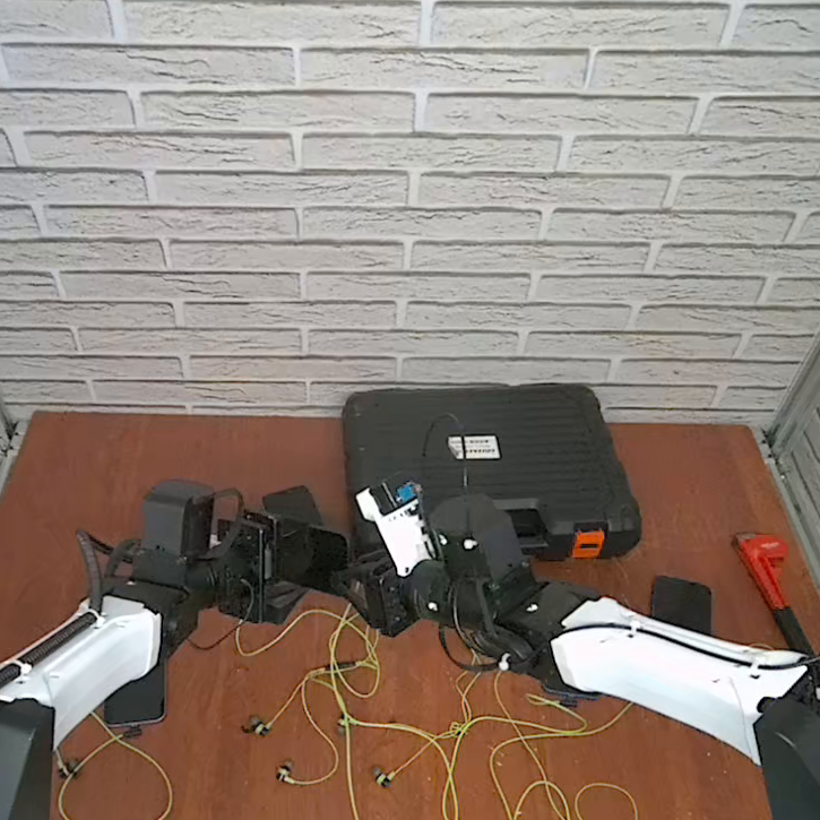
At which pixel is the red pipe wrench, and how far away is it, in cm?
(764, 552), 107.7 cm
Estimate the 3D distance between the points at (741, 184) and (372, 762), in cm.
80.6
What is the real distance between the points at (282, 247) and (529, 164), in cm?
31.6
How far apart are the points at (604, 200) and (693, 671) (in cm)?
66.3
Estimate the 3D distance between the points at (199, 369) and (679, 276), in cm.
67.0
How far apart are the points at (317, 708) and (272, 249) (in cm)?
57.4
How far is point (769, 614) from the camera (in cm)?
103.4
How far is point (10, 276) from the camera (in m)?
1.07
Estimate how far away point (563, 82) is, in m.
0.88
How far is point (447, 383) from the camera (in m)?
1.22
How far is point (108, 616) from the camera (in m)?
0.62
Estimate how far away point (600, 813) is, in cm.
87.6
